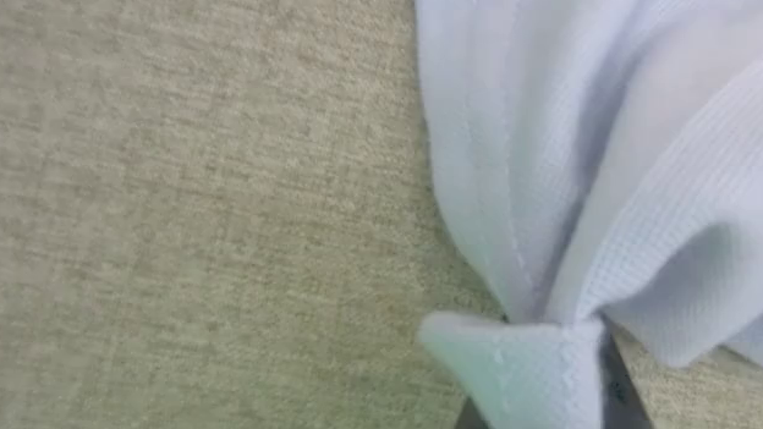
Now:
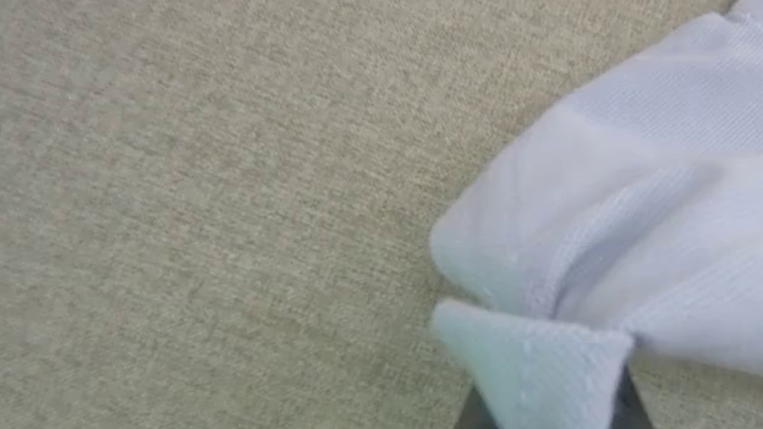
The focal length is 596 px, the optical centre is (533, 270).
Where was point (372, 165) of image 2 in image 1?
out of view
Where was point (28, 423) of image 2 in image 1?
out of view
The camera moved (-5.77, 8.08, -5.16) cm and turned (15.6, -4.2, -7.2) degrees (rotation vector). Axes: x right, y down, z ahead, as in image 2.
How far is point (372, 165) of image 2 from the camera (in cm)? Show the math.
Same point in image 1: out of view, so can't triangulate
Depth ≈ 13.2 cm
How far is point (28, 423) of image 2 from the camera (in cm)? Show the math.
Same point in image 1: out of view, so can't triangulate
Depth ≈ 11.1 cm
